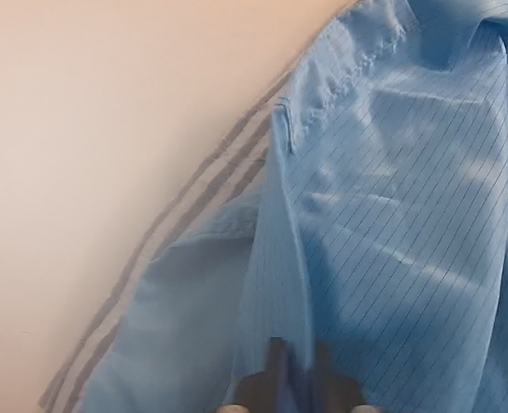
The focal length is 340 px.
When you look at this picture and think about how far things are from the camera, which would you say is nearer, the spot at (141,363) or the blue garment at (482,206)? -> the blue garment at (482,206)
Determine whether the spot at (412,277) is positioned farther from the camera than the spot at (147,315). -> nope
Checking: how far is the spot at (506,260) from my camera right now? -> approx. 5.7 inches
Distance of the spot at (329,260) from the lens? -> approx. 6.4 inches
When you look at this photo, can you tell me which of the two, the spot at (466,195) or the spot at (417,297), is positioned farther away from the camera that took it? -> the spot at (466,195)
